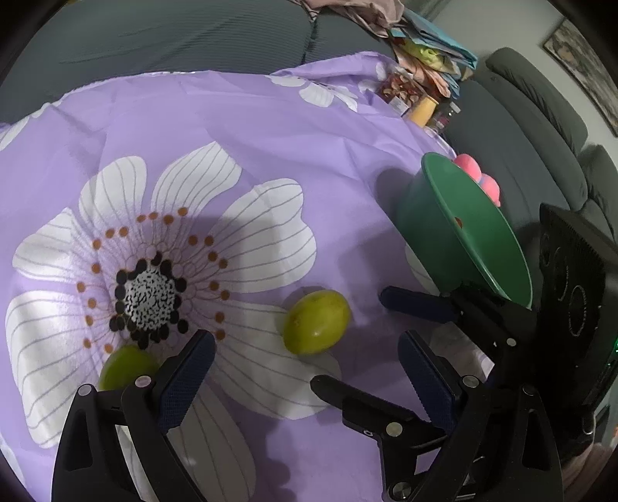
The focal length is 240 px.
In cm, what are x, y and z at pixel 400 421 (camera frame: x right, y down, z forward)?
(3.8, 6.4, 7.6)

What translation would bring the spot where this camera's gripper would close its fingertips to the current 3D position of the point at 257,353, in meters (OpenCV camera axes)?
(-0.029, 0.018, 0.001)

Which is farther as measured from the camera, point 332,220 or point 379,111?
point 379,111

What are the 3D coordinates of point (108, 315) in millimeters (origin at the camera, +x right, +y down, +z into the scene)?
(-107, 27, 93)

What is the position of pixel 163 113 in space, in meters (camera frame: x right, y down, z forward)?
(-0.154, -0.161, 0.181)

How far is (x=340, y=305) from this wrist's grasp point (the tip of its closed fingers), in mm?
23

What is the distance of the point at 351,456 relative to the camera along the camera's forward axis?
0.372ft

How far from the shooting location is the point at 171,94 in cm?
20.2

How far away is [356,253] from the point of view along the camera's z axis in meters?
0.178

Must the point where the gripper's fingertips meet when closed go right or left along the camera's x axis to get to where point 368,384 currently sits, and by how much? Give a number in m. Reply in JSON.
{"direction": "right", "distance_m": 0.042}

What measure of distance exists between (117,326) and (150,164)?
0.392ft

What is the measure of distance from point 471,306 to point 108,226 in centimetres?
22.8

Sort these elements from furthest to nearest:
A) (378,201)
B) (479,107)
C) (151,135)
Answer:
(479,107)
(378,201)
(151,135)

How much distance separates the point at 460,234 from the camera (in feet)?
0.482

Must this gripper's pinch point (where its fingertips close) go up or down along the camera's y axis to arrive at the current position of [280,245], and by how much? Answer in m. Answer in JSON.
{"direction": "up", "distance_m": 0.048}

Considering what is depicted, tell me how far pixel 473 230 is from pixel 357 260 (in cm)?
24.0

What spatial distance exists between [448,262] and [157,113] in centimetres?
31.7

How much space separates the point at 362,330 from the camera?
6.36 inches

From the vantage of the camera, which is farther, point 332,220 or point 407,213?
point 407,213

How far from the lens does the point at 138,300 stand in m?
0.104

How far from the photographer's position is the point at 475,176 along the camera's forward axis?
460 mm

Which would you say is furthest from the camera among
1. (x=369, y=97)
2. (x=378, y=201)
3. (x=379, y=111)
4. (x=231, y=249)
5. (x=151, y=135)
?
(x=369, y=97)

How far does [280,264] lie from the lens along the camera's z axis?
6.20 inches

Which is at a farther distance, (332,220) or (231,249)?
(332,220)

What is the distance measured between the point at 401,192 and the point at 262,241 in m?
0.210

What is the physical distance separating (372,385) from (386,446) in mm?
80

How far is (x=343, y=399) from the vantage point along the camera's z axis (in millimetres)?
94
